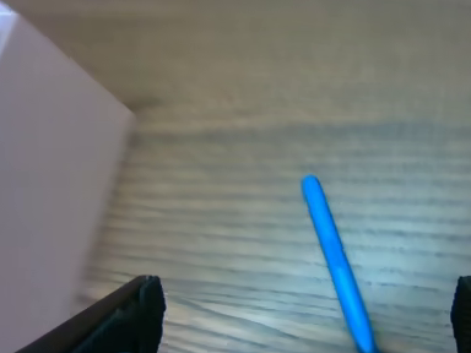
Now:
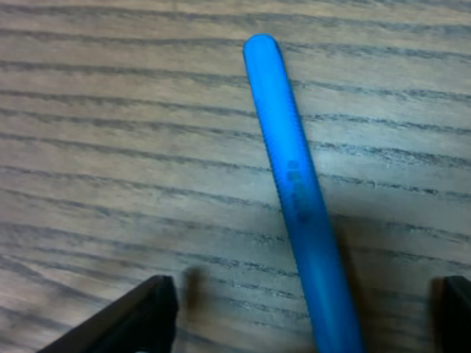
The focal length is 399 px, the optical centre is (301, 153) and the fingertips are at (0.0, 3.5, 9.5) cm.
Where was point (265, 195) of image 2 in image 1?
[318, 258]
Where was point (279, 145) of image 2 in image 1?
[322, 229]
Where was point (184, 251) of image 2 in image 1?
[278, 290]
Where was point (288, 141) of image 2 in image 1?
[327, 227]
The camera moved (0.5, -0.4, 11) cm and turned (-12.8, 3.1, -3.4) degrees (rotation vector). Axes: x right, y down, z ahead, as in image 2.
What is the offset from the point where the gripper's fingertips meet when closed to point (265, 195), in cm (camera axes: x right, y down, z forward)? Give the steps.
In image 1: (318, 258)
Lens distortion: small
Without the rotation = (318, 258) rotated by (12.8, -3.1, 3.4) degrees = (293, 167)
Disparity in x = 293 - 265 = 28 px
Pixels from centre = 293 - 301 = -8 px
Depth = (focal length * move right - pixels from centre * move ahead) / disparity = (399 * 0.5 - (-8) * 11) / 28 = (199.5 - (-88)) / 28 = 287.5 / 28 = 10.3 cm
Right of the camera = (x - centre x) * depth / focal length = (265 - 301) * 10.3 / 399 = -0.9 cm
Down from the camera = (y - centre y) * depth / focal length = (195 - 153) * 10.3 / 399 = 1.1 cm
From the fingertips = (right, down, depth) - fingertips = (-0.9, 1.1, 10.3) - (0.0, 3.5, 9.5) = (-0.9, -2.4, 0.8) cm
Is that point where the fingertips would close? no
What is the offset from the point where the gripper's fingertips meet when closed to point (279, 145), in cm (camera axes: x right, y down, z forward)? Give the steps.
In image 1: (322, 229)
Lens distortion: small, but the shift is too small to rely on once the turn is undone
Depth by eye: about 9.8 cm
Right of the camera = (x - centre x) * depth / focal length = (279 - 301) * 9.8 / 399 = -0.5 cm
Down from the camera = (y - centre y) * depth / focal length = (145 - 153) * 9.8 / 399 = -0.2 cm
From the fingertips = (right, down, depth) - fingertips = (-0.5, -0.2, 9.8) - (0.0, 3.5, 9.5) = (-0.5, -3.7, 0.3) cm
Is that point where the fingertips would close? no
